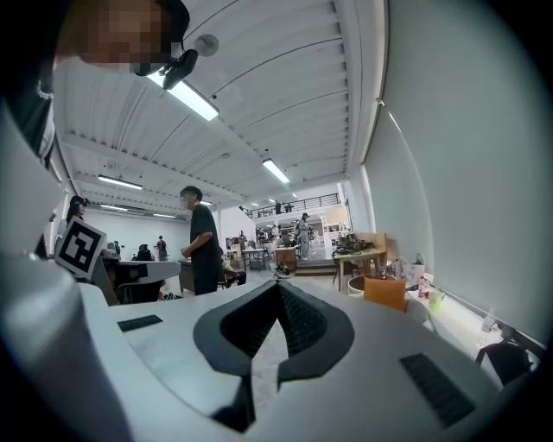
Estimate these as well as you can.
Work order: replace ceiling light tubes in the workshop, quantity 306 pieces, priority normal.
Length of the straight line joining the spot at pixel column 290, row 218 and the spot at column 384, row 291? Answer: My estimate is 4.66 metres.
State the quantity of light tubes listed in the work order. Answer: 306 pieces
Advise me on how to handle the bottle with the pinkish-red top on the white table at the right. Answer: Grip it gently around its body and keep it upright so that it doesn't tip or spill.
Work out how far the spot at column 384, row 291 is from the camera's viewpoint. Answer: Depth: 0.82 metres.
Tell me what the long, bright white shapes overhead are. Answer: They are fluorescent-style ceiling lights.
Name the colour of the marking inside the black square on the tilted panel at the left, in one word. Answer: White
